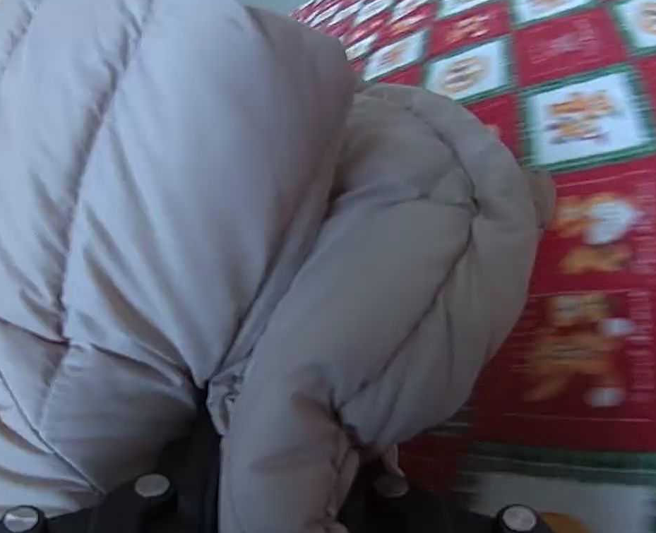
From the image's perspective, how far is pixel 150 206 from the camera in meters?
0.08

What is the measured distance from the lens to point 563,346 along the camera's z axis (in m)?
0.15

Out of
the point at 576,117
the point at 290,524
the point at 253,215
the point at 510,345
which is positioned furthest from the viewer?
the point at 576,117

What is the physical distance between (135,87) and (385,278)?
6.7 cm

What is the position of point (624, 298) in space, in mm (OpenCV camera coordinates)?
(122, 11, 147)

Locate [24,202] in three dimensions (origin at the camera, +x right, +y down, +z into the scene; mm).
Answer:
(-73, -17, 86)

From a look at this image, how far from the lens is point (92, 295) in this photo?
3.26 inches

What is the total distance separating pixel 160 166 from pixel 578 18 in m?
0.35

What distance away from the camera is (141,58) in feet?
0.27

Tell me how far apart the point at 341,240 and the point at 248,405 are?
37 millimetres

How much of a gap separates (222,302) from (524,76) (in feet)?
0.94

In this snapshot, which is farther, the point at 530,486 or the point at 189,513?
the point at 530,486

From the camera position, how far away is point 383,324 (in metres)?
0.08

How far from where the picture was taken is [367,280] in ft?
0.27

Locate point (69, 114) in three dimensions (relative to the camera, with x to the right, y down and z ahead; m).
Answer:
(-0.059, -0.038, 0.085)

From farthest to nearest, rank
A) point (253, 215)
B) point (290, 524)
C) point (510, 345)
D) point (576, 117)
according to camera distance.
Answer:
point (576, 117)
point (510, 345)
point (253, 215)
point (290, 524)

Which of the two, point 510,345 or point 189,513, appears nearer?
point 189,513

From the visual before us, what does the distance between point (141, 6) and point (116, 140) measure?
0.115 feet

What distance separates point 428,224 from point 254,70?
0.05 metres

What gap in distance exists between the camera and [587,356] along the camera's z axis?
14.5cm

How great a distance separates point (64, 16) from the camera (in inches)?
3.41

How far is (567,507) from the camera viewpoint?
116mm
